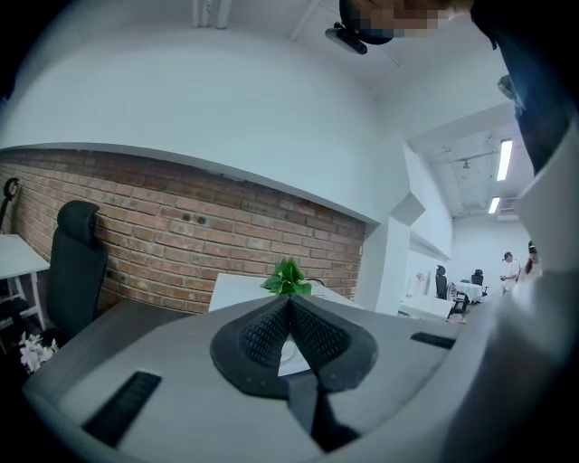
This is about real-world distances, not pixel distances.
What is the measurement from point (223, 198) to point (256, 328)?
62.5 cm

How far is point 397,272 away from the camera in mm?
850

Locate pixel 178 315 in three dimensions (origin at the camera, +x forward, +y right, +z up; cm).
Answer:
(44.9, -49.0, -37.9)

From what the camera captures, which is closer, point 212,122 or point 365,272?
point 212,122

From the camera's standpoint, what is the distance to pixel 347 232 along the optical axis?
89.6 cm

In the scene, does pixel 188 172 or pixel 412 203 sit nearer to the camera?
pixel 188 172

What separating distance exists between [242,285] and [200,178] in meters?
0.506

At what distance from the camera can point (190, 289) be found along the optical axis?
1.661ft

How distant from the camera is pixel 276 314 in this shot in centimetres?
8.7

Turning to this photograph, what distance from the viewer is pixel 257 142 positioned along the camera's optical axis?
52.2cm

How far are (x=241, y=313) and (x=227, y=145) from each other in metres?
0.601

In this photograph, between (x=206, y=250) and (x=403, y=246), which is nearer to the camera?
(x=206, y=250)

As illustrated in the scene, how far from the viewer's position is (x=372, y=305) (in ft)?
2.535

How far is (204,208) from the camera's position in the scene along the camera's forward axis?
55.0 centimetres

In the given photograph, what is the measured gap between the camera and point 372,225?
0.922m

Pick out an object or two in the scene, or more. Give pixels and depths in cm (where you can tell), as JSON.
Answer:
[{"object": "black office chair", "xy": [78, 263]}, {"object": "brick wall", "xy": [180, 236], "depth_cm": 50.4}]

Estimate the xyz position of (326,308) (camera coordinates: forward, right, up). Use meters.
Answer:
(0.083, 0.025, -0.053)

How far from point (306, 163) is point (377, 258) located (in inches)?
30.41
